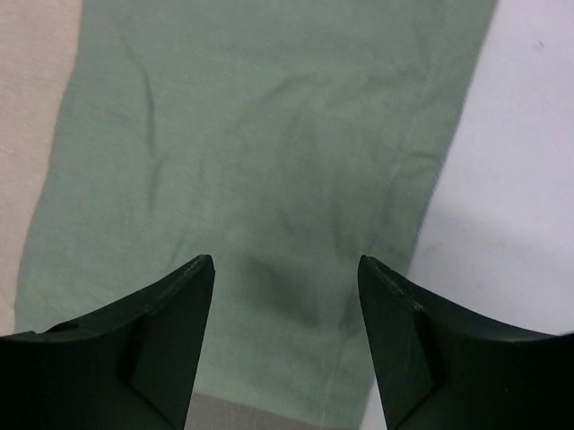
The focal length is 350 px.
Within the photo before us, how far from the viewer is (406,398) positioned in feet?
0.29

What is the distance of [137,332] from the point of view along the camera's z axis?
77 millimetres

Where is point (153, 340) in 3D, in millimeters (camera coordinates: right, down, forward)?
(-32, 31, 86)

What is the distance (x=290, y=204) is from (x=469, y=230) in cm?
9.7

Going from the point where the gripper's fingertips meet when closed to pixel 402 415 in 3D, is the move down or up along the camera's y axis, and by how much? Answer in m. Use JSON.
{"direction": "down", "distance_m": 0.032}

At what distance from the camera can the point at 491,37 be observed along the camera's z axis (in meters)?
0.18

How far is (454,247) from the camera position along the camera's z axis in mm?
190

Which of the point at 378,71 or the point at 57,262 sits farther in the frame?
the point at 57,262

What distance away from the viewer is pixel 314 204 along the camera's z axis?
0.624 feet

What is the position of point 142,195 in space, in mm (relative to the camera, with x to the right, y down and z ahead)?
(-78, -10, 195)

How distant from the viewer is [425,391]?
7.6 cm

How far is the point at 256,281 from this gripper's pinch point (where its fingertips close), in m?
0.05

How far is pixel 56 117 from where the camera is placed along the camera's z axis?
0.20 meters

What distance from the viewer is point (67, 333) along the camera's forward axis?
0.223ft

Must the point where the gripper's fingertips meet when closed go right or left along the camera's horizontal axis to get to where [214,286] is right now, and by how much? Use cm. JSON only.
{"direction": "left", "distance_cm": 3.8}

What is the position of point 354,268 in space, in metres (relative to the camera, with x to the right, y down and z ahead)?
(0.039, 0.030, 0.193)

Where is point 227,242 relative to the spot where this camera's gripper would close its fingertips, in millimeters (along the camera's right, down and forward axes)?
(-31, -5, 44)

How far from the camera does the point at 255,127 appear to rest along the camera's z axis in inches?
7.44

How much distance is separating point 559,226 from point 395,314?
146 mm

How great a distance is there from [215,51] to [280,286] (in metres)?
0.13

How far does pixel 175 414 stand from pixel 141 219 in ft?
0.39

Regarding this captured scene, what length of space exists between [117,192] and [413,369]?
174mm

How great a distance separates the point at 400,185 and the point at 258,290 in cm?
9.5
